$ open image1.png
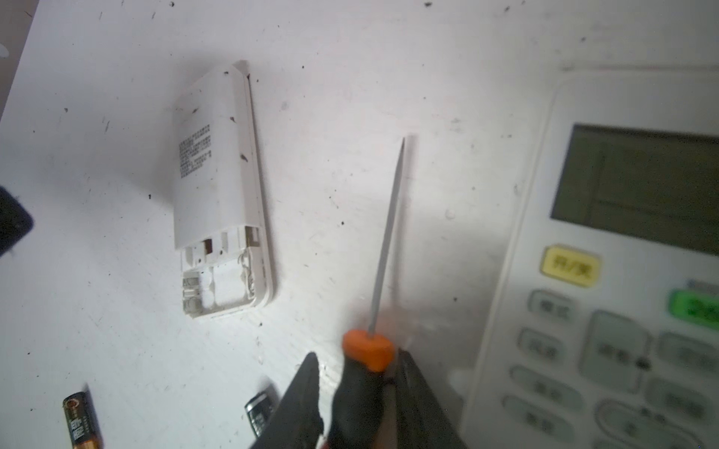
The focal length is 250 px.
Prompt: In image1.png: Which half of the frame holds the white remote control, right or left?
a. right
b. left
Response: b. left

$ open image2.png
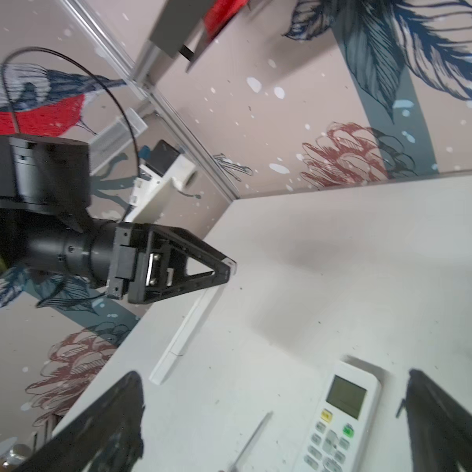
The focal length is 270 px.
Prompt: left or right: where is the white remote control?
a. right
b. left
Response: a. right

